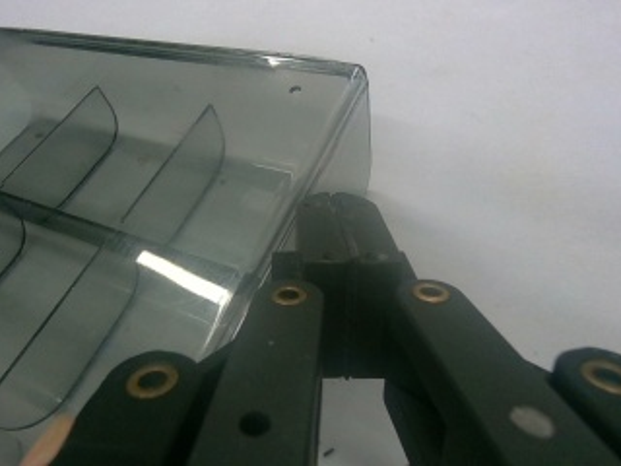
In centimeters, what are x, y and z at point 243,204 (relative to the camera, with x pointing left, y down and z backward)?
(2.6, -1.1, -16.1)

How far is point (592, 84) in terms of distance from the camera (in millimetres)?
169

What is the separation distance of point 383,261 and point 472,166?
95 millimetres

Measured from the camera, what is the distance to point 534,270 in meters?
0.129

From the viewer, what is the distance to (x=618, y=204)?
0.450 feet

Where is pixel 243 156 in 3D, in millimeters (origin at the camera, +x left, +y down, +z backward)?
(28, -32, -174)

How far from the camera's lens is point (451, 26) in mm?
206

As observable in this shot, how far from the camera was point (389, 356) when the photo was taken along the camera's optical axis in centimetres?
7.9

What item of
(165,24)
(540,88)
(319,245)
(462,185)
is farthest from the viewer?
(165,24)

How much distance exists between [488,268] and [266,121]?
99 millimetres

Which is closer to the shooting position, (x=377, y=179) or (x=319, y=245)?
(x=319, y=245)

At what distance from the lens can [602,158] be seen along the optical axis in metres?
0.148

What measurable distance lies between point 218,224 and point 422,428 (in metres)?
0.110

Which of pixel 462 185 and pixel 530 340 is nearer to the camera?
pixel 530 340

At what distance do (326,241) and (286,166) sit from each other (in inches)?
3.45

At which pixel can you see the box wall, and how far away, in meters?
(132, 195), 0.173 meters

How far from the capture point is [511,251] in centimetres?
13.4

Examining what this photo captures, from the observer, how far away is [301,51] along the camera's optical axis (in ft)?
0.704
